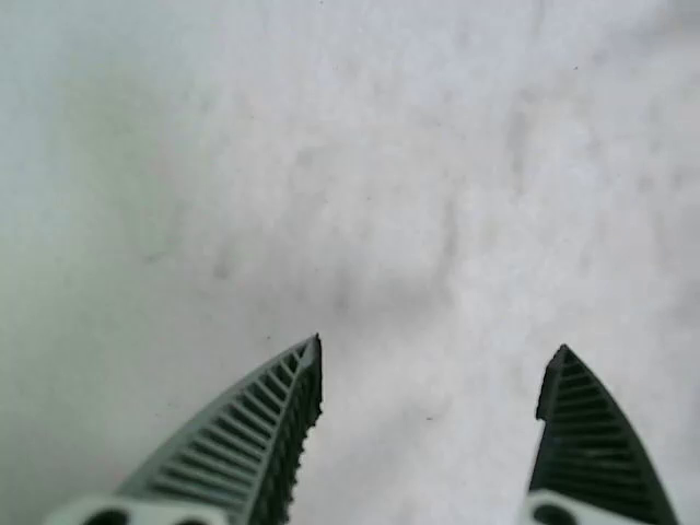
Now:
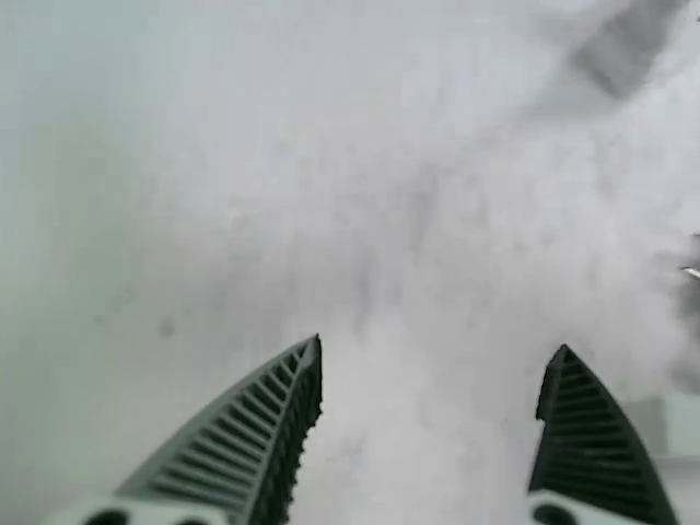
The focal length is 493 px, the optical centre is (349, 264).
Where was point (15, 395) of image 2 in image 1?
[54, 337]
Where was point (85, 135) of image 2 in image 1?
[128, 47]
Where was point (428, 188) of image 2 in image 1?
[531, 111]
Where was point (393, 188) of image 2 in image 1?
[487, 111]
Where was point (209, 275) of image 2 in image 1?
[267, 210]
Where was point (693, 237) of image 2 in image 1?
out of view
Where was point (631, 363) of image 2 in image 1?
out of view
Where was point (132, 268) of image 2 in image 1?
[181, 200]
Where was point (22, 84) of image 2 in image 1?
out of view
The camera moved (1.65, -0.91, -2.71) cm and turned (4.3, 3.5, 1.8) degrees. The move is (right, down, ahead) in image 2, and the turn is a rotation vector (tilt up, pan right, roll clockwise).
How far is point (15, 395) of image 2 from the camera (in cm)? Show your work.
Match in image 1: (54, 337)
Lens distortion: small
Corrected for the turn = (54, 337) rotated by (-4.3, -3.5, -1.8) degrees = (10, 389)
Disparity in y = 389 - 395 = -6 px, too small to triangulate
Depth ≈ 20.1 cm
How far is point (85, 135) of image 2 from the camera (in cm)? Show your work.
Match in image 1: (128, 47)
Lens distortion: small
Corrected for the turn = (128, 47) rotated by (-4.3, -3.5, -1.8) degrees = (92, 92)
Disparity in y = 92 - 135 = -43 px
Pixels from centre = 92 - 264 = -172 px
Depth = (focal length * move down - pixels from centre * move ahead) / disparity = (493 * (-0.91) - (-172) * (-2.71)) / (-43) = (-448.63 - 466.12) / (-43) = -914.75 / (-43) = 21.3 cm
